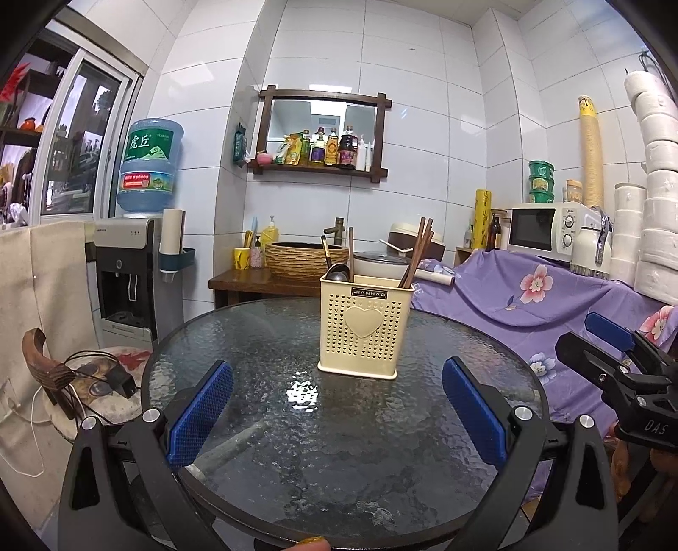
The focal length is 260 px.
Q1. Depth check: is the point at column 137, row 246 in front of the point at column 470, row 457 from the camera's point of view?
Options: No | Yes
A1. No

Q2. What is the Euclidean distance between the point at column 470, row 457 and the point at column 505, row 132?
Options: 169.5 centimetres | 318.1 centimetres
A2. 169.5 centimetres

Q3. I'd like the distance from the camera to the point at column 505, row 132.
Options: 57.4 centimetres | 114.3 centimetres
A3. 114.3 centimetres

